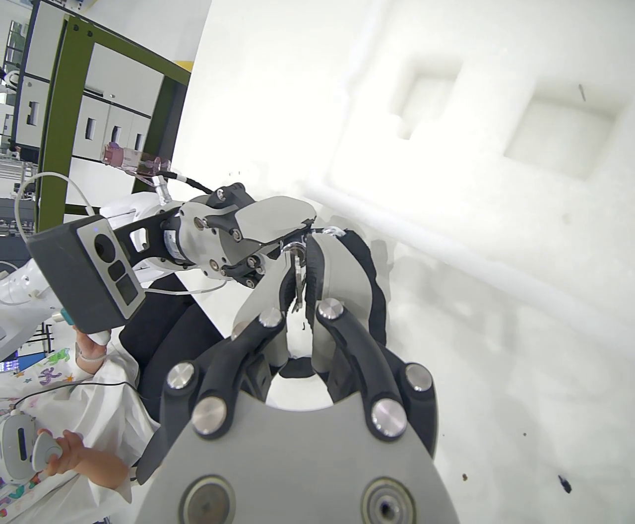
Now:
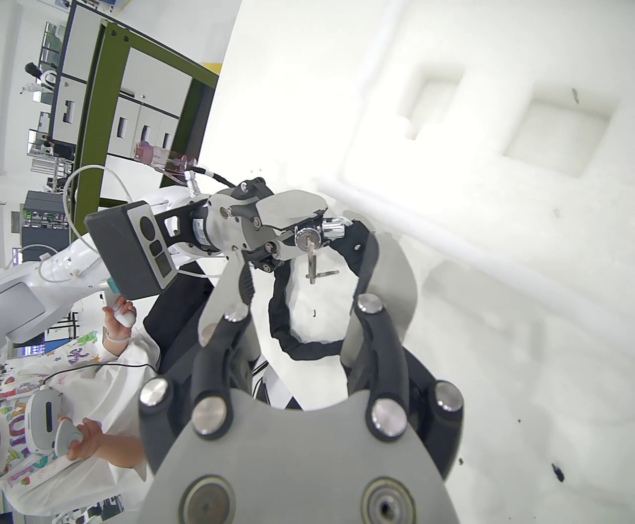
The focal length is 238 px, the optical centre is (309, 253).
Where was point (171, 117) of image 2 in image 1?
[143, 117]
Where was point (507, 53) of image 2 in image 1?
[506, 47]
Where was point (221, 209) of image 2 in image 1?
[195, 220]
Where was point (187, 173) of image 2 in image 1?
[156, 179]
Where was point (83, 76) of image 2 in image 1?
[47, 75]
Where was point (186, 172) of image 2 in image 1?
[155, 178]
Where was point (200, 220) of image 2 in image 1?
[172, 232]
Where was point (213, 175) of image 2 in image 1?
[186, 180]
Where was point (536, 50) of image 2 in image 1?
[537, 44]
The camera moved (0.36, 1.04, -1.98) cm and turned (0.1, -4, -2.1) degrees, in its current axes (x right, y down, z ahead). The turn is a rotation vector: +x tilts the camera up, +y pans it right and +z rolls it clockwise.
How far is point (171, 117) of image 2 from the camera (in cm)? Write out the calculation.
In image 1: (143, 117)
Lens distortion: too large to triangulate
Estimated depth ~ 149.0 cm
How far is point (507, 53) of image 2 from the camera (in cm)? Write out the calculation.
In image 1: (506, 47)
Lens distortion: too large to triangulate
Estimated depth ~ 14.5 cm
